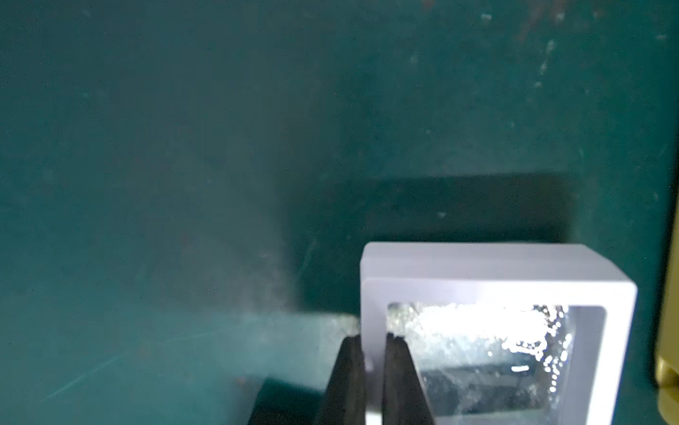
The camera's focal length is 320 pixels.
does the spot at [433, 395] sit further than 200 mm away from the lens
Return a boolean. false
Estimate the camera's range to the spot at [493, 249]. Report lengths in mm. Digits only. 90
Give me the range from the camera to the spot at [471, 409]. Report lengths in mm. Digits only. 105
